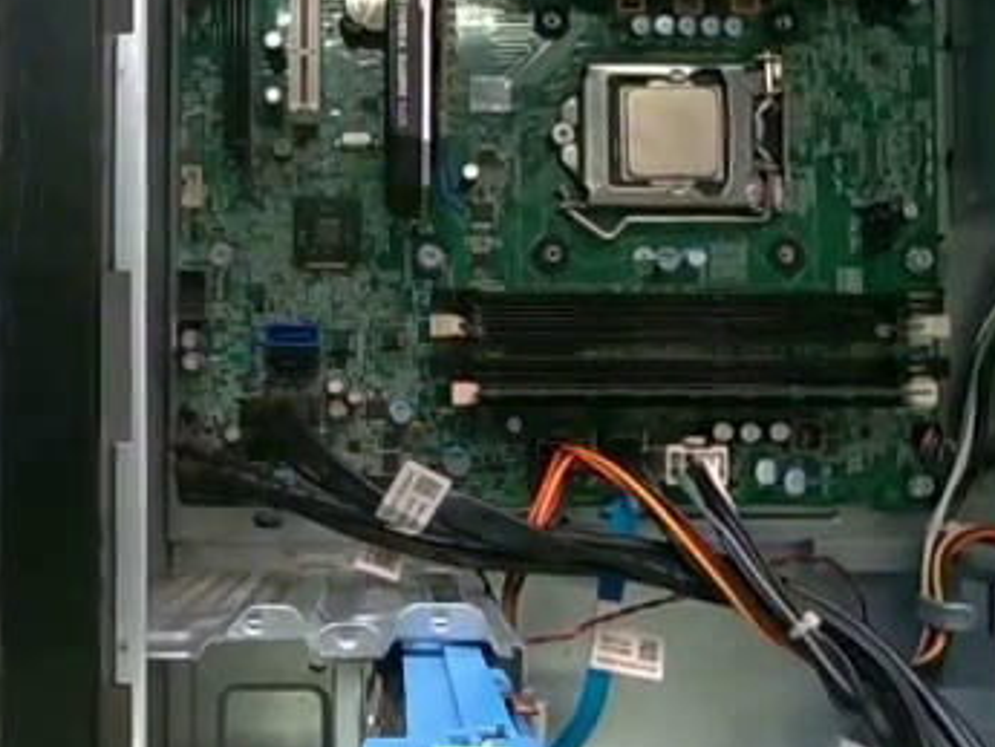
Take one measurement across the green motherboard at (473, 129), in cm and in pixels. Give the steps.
Physical size ≈ 24.2 cm
Endpoints: (180, 129), (938, 129)
Size in the image = 938 - 180 = 758 px
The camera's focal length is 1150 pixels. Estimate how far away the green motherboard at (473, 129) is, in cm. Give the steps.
Depth = focal length · physical size / size in the image = 1150 · 24.2 / 758 = 36.7 cm
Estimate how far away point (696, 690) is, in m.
0.380
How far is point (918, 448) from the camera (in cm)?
36.1
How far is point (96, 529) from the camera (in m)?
0.205
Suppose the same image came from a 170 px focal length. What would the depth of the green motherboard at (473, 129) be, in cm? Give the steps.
Depth = focal length · physical size / size in the image = 170 · 24.2 / 758 = 5.4 cm
